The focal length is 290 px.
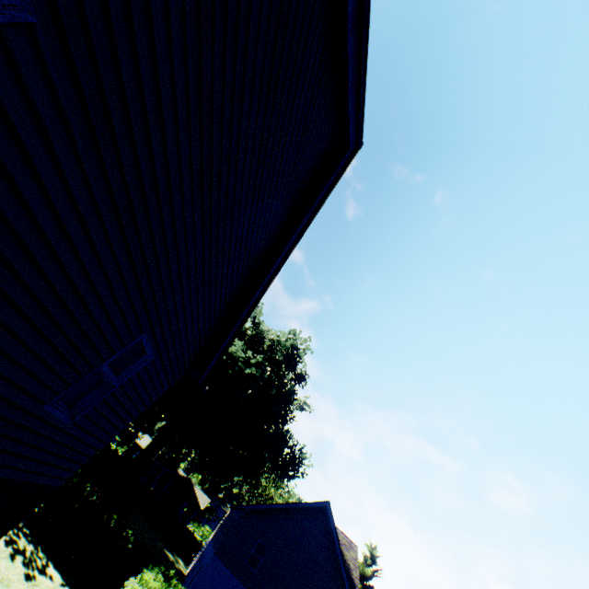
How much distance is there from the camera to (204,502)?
6347cm

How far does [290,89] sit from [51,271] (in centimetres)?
368

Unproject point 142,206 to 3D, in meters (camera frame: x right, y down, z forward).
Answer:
(-1.69, -0.98, 3.27)

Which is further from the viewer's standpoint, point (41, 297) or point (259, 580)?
point (259, 580)

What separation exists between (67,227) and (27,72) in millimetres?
1233

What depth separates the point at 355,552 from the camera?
1047 inches

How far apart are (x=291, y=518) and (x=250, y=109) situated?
2821 centimetres

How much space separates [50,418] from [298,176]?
18.9 ft

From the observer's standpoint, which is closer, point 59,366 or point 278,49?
point 278,49

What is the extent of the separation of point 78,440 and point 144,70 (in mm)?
5988

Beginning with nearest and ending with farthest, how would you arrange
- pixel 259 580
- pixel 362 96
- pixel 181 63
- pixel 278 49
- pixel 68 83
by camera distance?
1. pixel 68 83
2. pixel 181 63
3. pixel 278 49
4. pixel 362 96
5. pixel 259 580

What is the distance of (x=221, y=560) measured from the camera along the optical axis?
21.1m

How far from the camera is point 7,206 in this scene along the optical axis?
225 centimetres

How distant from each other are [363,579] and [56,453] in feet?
166

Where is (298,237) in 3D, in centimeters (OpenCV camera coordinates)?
(10, -130, 677)

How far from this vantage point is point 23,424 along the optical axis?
3904mm

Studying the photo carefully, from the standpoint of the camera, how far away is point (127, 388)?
222 inches

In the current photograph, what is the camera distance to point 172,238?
13.1 ft

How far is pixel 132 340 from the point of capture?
4.73m

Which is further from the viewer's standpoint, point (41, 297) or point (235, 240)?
point (235, 240)

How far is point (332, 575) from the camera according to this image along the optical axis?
22031 millimetres

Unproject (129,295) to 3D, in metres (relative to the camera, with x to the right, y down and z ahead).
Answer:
(-2.25, 0.02, 4.02)

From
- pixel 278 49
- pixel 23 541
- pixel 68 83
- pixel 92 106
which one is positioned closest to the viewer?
pixel 68 83
